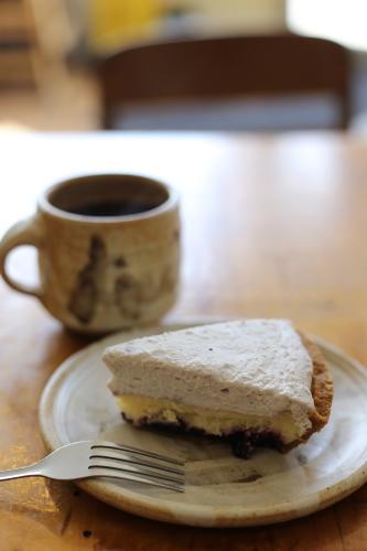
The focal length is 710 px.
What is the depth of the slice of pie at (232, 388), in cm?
53.8
